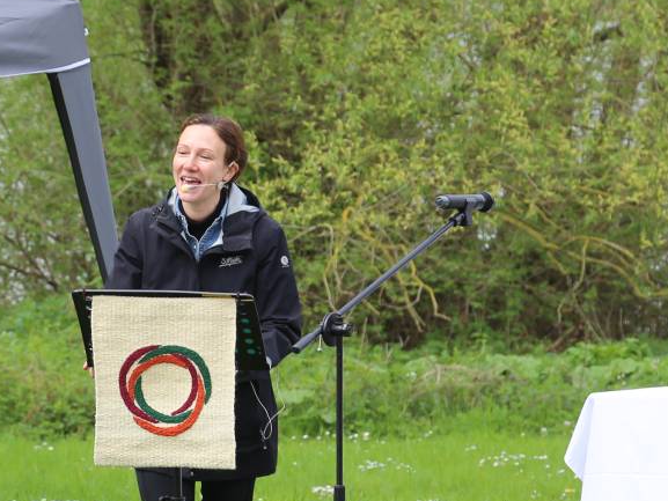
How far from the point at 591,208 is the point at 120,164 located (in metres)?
3.56

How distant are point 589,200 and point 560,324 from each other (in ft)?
6.27

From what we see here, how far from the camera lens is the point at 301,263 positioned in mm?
26137

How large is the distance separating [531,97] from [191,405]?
621 inches

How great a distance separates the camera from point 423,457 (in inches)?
824

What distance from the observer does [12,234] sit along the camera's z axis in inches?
1173

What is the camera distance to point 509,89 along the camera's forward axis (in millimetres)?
25575

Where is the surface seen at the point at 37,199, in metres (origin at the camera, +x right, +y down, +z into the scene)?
(-2.10, -0.36, 29.25)

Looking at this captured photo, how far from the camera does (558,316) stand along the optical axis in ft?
90.6

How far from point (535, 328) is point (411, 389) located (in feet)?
14.0

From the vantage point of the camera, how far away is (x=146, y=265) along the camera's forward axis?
1103 cm

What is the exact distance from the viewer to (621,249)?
86.8 ft

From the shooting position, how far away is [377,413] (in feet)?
77.3

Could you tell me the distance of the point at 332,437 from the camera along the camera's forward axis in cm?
2344

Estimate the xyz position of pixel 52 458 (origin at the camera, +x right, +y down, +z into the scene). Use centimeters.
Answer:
(-144, 107, 2121)

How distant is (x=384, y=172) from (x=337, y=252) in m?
0.58

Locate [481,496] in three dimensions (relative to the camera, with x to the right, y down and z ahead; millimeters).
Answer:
(666, 1117, 18832)

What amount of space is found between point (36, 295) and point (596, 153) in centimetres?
531
